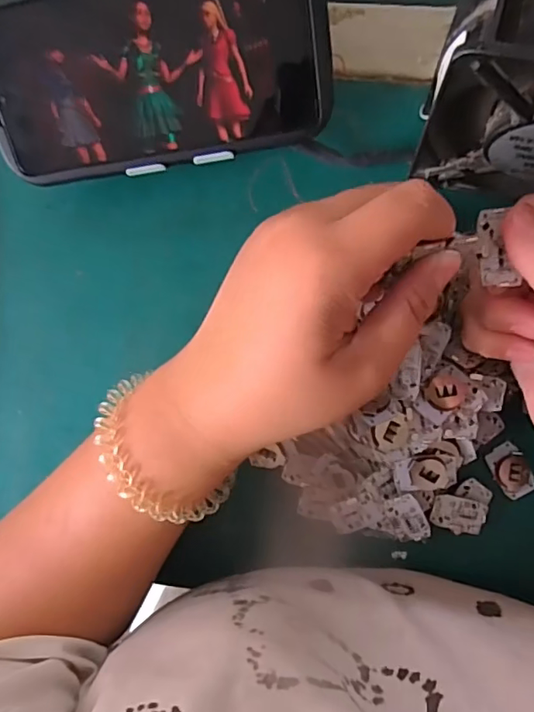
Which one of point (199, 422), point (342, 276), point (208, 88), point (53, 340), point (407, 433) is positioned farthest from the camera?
point (53, 340)

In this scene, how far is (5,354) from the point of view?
32.4cm

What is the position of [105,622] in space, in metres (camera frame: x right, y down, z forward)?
(-0.080, 0.133, 0.250)

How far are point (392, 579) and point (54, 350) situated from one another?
0.237m

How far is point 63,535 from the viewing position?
229 mm

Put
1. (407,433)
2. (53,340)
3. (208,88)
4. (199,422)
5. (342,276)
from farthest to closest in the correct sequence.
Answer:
(53,340), (208,88), (407,433), (199,422), (342,276)

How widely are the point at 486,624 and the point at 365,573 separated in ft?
0.209

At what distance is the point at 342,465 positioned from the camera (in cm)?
28.0

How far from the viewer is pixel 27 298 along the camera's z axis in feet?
1.065

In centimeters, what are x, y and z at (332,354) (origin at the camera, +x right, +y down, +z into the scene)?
(2.3, 0.0, 18.5)

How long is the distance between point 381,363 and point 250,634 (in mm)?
121

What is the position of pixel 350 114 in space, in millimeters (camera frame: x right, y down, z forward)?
(47, -133, 308)

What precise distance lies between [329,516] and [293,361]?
141 millimetres

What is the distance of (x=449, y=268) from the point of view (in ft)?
0.653

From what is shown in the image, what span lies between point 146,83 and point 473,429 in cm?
23.8

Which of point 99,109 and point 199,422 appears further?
point 99,109

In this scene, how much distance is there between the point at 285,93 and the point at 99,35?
0.094 meters

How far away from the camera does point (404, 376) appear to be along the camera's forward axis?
25.7 cm

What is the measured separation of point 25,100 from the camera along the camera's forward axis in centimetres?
29.0

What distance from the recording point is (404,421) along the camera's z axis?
0.832 ft

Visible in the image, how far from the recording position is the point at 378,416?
25.0 cm

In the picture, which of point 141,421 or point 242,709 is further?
point 141,421

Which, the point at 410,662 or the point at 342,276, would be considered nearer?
the point at 342,276
